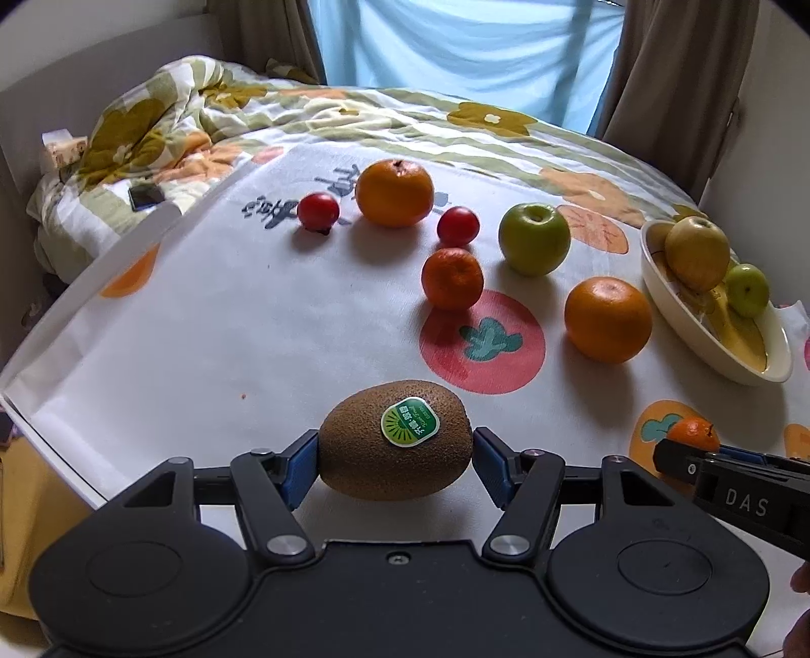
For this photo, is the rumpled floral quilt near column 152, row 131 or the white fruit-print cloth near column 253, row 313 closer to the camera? white fruit-print cloth
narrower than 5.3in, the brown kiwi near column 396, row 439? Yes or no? Yes
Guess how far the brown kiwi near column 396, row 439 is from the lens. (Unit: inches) 5.1
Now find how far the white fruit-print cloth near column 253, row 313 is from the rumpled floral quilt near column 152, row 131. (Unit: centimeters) 89.0
